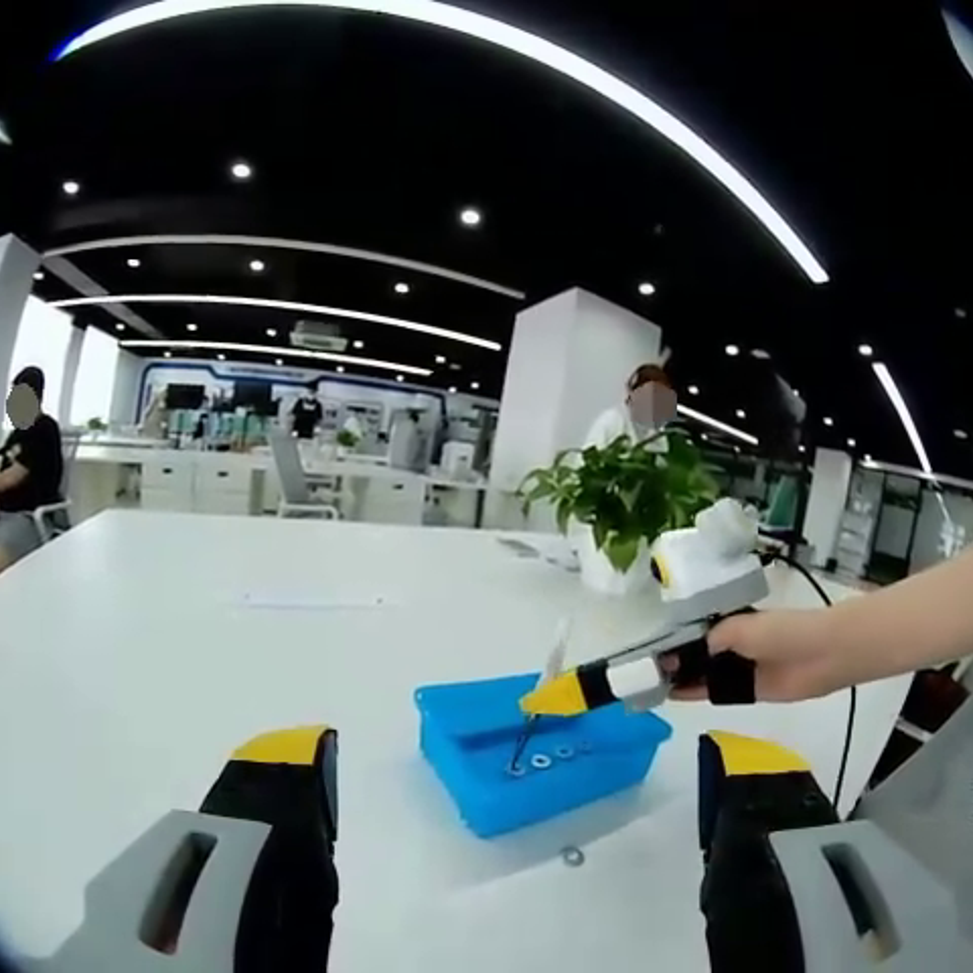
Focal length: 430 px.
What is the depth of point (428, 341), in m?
4.945
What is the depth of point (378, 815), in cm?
22.4
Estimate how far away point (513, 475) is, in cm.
358.5
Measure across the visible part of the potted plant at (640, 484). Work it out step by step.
Physical size ≈ 32.2 cm
Opposite edges: (571, 541), (693, 442)
Size in pixels = √((693 - 571)² + (541 - 442)²) = 157 px
